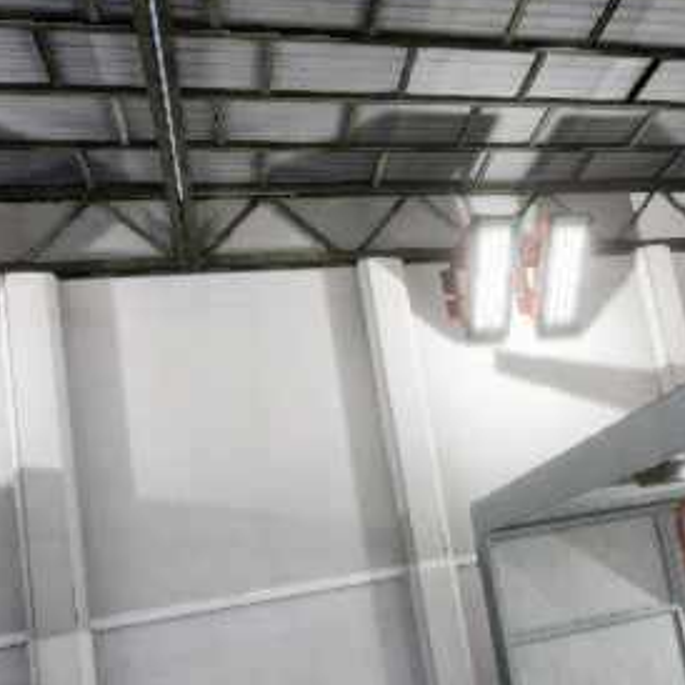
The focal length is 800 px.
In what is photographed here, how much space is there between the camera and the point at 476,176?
36.8 ft

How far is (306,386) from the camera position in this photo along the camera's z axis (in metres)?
10.1

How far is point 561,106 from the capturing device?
970 cm

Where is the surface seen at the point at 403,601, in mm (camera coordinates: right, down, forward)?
(740, 3105, 9321)

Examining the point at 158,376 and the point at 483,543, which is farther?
the point at 158,376

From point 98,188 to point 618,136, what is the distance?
6.53 m

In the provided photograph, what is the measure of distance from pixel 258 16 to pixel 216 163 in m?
2.55

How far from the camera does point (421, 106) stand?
9.63m

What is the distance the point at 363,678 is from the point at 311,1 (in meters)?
7.04

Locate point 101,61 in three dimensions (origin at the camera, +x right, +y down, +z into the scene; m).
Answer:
(-2.14, -2.57, 8.62)

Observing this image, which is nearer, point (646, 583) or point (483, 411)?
point (646, 583)

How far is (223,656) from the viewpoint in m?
8.95

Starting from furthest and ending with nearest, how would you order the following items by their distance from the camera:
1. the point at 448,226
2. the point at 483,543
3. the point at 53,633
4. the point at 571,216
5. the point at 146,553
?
the point at 448,226 → the point at 571,216 → the point at 146,553 → the point at 53,633 → the point at 483,543

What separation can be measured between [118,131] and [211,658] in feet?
18.9

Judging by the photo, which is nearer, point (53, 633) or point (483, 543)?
point (483, 543)

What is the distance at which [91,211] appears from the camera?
10.6 m

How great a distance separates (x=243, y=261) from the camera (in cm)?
1056

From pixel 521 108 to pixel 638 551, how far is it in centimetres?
544

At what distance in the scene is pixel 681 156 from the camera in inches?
435

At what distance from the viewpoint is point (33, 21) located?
799cm

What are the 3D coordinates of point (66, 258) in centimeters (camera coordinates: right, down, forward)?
(-306, -88, 1038)

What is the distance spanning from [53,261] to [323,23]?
4.29m

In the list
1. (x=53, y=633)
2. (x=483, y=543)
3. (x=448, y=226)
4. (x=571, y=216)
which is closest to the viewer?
(x=483, y=543)
